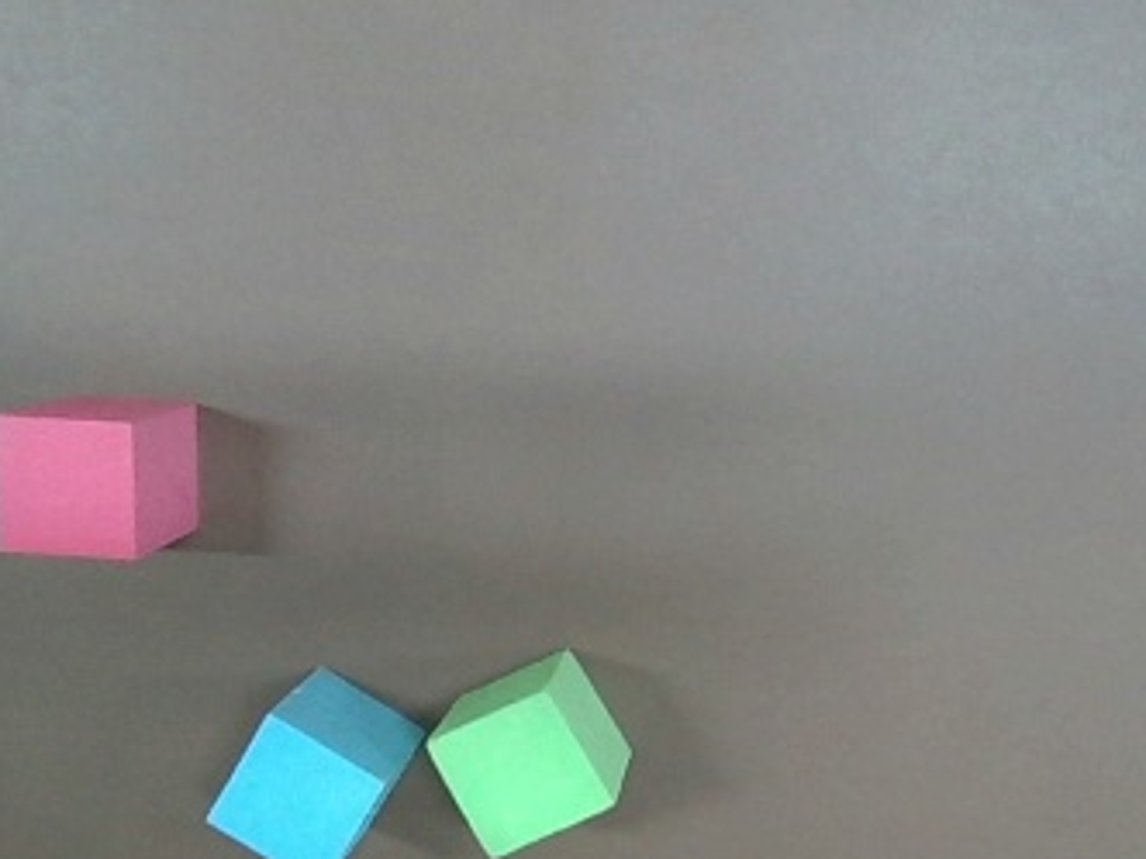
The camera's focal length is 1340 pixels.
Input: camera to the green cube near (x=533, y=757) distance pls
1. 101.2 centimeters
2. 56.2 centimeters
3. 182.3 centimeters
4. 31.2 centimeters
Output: 2.
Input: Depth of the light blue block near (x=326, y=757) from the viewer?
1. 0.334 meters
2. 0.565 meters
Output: 2.
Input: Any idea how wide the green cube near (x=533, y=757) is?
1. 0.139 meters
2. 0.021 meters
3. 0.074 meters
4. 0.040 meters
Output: 3.
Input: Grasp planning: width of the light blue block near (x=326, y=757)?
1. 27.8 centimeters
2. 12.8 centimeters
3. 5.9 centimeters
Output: 3.
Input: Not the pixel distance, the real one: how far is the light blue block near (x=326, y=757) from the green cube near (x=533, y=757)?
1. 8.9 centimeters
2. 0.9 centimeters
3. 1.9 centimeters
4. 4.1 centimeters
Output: 1.
